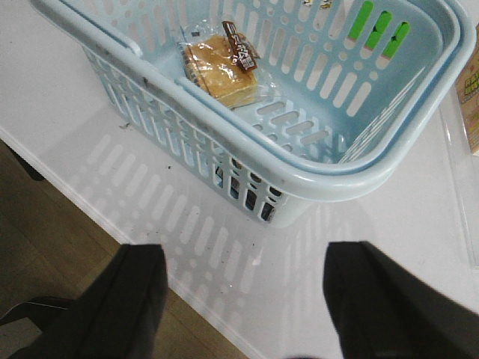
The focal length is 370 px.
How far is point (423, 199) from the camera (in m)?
0.425
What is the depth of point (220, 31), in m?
0.472
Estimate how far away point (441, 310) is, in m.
0.076
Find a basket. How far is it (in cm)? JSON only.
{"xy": [363, 69], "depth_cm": 37.9}
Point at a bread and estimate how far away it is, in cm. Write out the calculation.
Pixel: (210, 67)
Opposite edges: (196, 44), (243, 105)
Span in the image = sqrt((243 - 196)**2 + (105 - 44)**2) = 77 px
Real span ~ 8.6 cm
Distance from the camera = focal length * real span / span in the image = 370 * 8.6 / 77 = 41.3 cm
